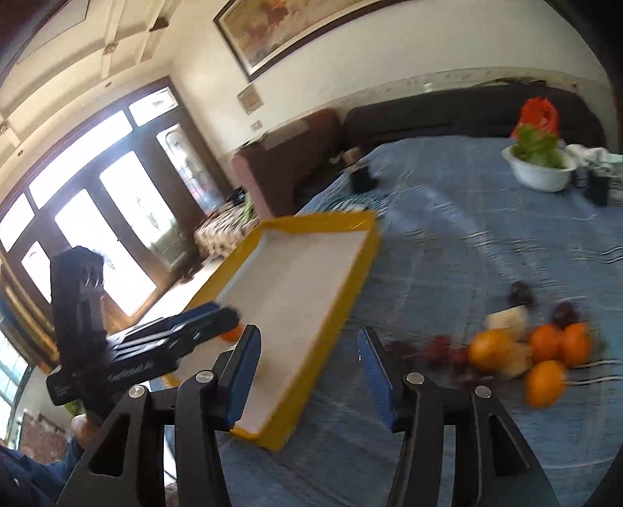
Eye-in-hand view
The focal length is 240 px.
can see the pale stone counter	false
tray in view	true
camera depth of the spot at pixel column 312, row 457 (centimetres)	15.5
